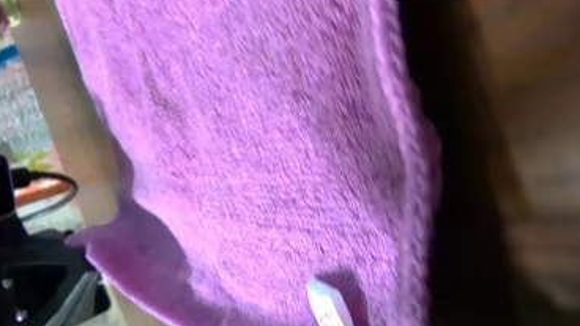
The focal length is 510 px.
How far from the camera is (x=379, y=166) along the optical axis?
0.090 meters

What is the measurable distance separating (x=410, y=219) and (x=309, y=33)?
0.040 m

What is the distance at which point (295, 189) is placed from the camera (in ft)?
0.392

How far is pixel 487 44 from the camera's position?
6.5 centimetres

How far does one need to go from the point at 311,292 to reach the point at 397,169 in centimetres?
5.6

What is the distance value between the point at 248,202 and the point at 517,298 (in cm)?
8.7

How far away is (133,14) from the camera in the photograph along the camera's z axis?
0.603 ft

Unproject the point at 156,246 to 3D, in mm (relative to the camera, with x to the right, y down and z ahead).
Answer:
(-69, 44, 264)

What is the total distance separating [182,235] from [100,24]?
0.100 m

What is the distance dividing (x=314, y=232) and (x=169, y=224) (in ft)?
0.455

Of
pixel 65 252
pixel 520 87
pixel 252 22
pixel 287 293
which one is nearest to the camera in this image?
pixel 520 87

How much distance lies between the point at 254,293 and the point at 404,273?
0.310ft

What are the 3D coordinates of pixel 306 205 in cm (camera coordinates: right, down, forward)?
(0.4, 1.0, 11.7)

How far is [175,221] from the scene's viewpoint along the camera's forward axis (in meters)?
0.229

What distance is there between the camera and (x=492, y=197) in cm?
7.2

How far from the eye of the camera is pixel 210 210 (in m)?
0.178

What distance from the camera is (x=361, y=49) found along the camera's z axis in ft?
0.275

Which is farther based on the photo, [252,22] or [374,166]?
[252,22]

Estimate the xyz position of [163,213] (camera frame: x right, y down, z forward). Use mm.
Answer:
(-60, 24, 243)

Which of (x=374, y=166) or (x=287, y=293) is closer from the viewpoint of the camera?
(x=374, y=166)

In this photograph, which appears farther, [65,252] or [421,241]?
[65,252]

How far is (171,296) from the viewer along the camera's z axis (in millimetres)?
231

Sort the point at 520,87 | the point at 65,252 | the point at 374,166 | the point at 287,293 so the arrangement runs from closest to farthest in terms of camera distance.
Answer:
the point at 520,87 < the point at 374,166 < the point at 287,293 < the point at 65,252
